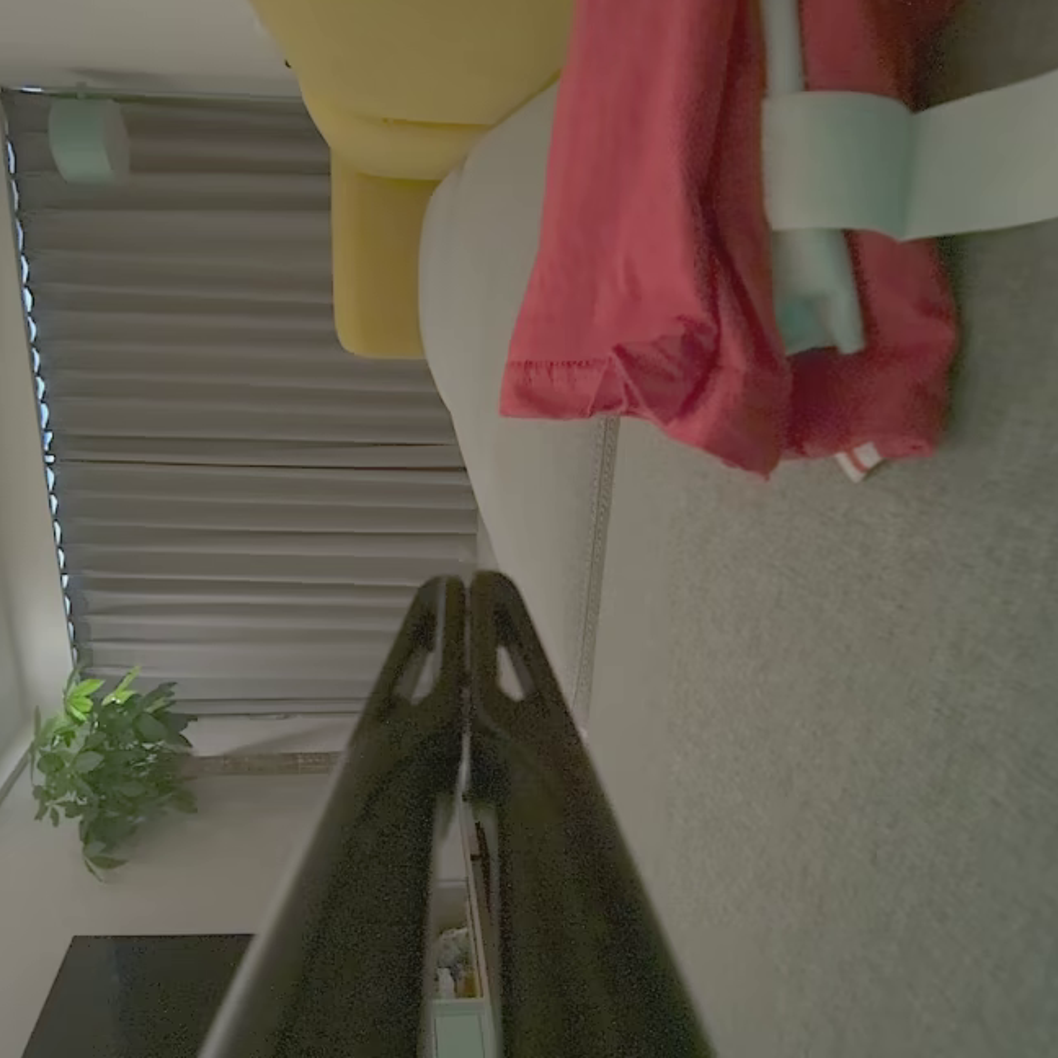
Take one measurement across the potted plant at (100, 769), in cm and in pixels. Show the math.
True span ≈ 74.6 cm
Opposite edges: (37, 818), (176, 712)
Span in the image = √((176 − 37)² + (818 − 712)²) = 175 px
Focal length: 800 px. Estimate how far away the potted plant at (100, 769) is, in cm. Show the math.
Depth = focal length × true span ÷ span in the image = 800 × 74.6 ÷ 175 = 341.0 cm
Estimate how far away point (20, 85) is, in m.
3.176
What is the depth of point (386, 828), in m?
0.068
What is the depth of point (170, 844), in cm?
335.2
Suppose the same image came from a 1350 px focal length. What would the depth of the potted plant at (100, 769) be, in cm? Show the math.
Depth = focal length × true span ÷ span in the image = 1350 × 74.6 ÷ 175 = 575.5 cm
